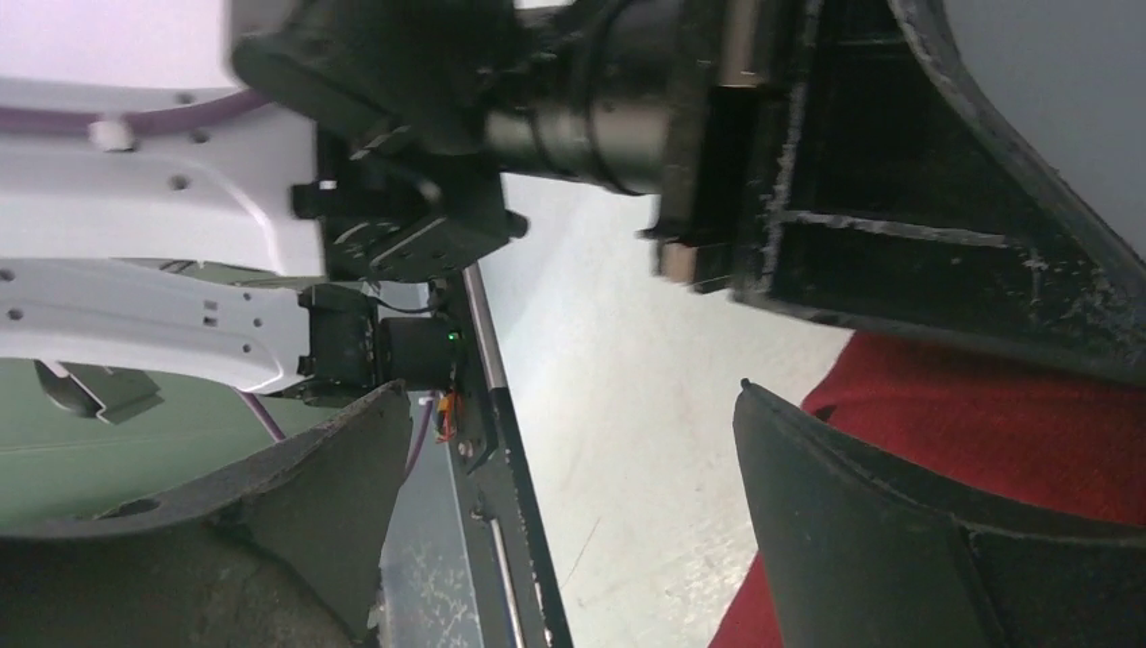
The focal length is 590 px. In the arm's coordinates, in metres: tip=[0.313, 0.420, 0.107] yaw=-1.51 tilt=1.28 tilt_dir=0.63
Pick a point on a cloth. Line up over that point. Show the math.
Cloth: pixel (1029, 431)
Spot straight below the gripper: (821, 381)
Offset right in the picture ≈ 0.065 m
Offset up in the picture ≈ -0.008 m
Picture right, in the arm's axes = (cos(yaw), sin(yaw)) = (cos(-1.51), sin(-1.51)) = (0.061, -0.998)
Picture up, in the arm's axes = (-sin(yaw), cos(yaw)) = (0.998, 0.061)
Move = offset right × picture right + offset up × picture up = 0.065 × (0.061, -0.998) + (-0.008) × (0.998, 0.061) = (-0.004, -0.065) m
Goal = tip + move = (0.313, 0.420) + (-0.004, -0.065) = (0.309, 0.355) m
Distance to move = √((-0.004)² + (-0.065)²) = 0.065 m
Lined up before moving (within 0.02 m)? 0.065 ≥ 0.02, so no
